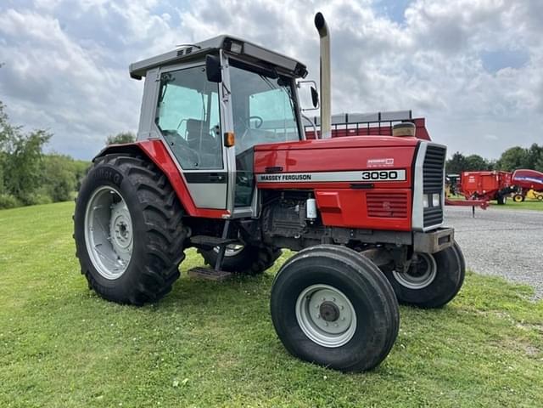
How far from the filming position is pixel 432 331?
11.7 ft

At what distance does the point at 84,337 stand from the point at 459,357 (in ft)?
10.1

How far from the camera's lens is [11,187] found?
29.0 meters

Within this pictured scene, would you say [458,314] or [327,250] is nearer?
[327,250]

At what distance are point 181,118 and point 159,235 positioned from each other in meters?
1.26

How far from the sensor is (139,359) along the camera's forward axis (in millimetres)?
3000

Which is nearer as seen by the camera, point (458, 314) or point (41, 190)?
point (458, 314)

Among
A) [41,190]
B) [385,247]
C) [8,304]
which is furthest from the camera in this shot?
[41,190]

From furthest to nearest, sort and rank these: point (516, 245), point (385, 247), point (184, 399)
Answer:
point (516, 245)
point (385, 247)
point (184, 399)

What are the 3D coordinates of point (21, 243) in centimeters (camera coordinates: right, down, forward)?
(-562, 89, 895)

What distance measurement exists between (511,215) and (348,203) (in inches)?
548

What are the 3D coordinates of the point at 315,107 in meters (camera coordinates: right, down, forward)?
(0.51, -1.13, 4.67)

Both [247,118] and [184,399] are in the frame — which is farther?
[247,118]

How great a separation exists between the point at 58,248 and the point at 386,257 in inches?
277

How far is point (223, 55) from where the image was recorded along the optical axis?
3.74 meters

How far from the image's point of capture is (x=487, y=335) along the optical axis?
353 cm

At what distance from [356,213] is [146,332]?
6.87 feet

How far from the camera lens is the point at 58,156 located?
36625 mm

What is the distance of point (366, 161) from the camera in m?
3.25

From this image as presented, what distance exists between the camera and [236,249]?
17.2ft

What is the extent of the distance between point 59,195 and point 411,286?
3547 cm

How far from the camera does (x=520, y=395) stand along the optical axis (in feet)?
8.41

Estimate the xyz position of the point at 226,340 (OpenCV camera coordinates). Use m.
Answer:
(-0.38, 1.15, 3.37)
